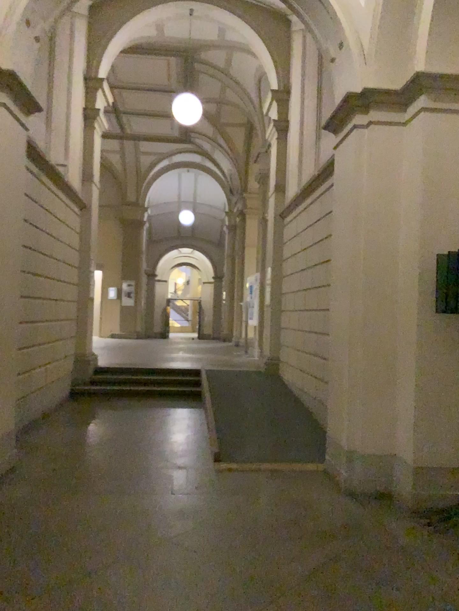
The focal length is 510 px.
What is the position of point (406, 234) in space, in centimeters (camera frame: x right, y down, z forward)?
(127, -47, 365)

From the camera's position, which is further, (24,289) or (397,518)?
(24,289)

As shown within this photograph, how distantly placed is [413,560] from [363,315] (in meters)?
1.73

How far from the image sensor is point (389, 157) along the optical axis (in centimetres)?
385

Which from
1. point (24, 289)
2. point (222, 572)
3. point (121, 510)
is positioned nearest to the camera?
point (222, 572)

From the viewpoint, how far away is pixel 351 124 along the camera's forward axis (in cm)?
416

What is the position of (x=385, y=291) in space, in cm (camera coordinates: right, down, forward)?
(117, -6, 382)

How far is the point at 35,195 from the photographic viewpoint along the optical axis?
15.6ft

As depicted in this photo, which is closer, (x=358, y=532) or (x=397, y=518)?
(x=358, y=532)

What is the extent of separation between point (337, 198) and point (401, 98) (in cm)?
89

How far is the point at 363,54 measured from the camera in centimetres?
401

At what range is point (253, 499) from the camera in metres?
3.67

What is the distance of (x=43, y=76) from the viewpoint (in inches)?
180

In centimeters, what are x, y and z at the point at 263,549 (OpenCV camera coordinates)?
(20, 143, 291)

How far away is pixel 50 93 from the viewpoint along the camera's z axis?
15.8 ft

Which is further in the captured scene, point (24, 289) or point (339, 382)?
point (24, 289)

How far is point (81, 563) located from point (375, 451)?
7.31ft

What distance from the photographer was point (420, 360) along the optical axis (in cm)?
357

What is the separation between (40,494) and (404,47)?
4.24 m

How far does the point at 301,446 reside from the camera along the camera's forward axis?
4953mm

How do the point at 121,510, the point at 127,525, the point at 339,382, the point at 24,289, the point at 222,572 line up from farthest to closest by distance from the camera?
the point at 24,289
the point at 339,382
the point at 121,510
the point at 127,525
the point at 222,572

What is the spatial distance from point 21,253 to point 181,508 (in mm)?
2489

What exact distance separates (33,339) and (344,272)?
298 centimetres
